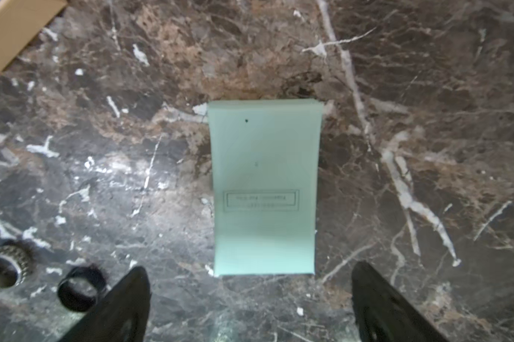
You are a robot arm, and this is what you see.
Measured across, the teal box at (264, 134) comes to 1.8 inches.
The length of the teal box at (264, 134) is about 3.1 inches.
